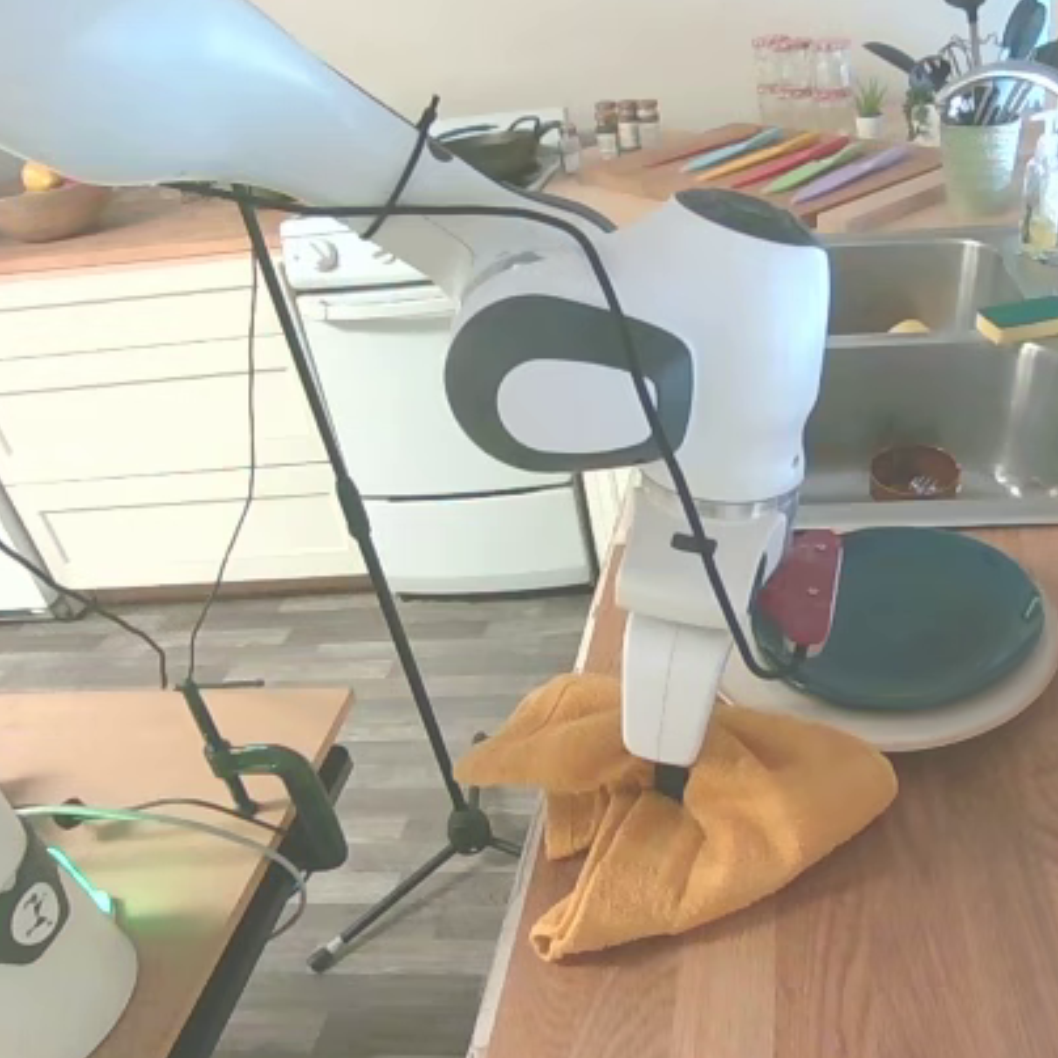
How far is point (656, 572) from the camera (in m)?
0.475
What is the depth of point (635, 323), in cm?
43.7
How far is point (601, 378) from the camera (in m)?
0.433
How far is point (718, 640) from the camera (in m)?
0.477
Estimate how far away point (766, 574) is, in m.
0.508
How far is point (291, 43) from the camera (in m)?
0.441
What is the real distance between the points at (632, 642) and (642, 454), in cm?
9.1
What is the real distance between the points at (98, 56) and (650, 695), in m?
0.336
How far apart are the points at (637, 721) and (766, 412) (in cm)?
16.1
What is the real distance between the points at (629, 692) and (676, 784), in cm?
14.9
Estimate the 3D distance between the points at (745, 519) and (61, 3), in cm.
33.3
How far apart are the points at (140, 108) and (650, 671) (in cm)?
30.9
